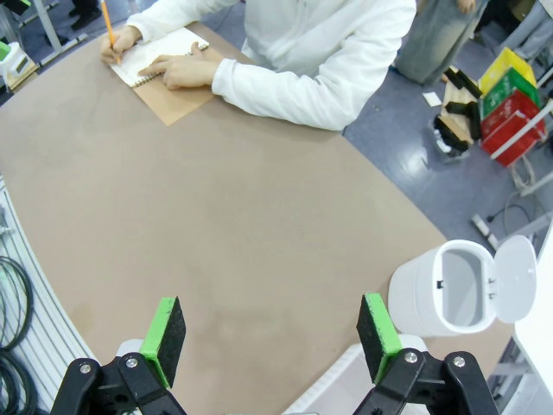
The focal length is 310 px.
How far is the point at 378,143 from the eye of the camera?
68.45 inches

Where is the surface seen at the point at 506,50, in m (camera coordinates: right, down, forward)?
(1.738, -1.230, 1.671)

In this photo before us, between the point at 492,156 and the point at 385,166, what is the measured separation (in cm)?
94.5

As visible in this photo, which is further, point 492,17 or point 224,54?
point 492,17

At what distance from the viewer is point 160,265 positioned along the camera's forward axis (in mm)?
467

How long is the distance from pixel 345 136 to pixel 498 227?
3.798 ft

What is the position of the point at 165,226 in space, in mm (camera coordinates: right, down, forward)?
(-181, 20, 491)

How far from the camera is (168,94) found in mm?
586

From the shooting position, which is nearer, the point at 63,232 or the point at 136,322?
the point at 136,322

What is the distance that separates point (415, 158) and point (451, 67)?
1.09 m

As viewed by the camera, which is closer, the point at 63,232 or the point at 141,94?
the point at 63,232

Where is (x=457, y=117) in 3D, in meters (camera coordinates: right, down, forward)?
(1.276, -0.680, 1.887)

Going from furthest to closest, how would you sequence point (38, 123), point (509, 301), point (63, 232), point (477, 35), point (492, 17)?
point (492, 17)
point (477, 35)
point (38, 123)
point (63, 232)
point (509, 301)

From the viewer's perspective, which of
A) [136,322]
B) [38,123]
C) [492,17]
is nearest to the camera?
[136,322]

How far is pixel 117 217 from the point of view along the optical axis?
48.4 centimetres

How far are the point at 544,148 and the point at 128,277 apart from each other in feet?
10.58

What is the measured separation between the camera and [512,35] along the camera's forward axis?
212.9cm

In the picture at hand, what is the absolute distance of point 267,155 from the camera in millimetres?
564

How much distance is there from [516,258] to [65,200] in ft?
2.38

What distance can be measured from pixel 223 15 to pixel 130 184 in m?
1.99

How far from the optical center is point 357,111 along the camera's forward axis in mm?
575

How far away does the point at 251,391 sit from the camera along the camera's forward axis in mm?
416

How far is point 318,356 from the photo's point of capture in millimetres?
448
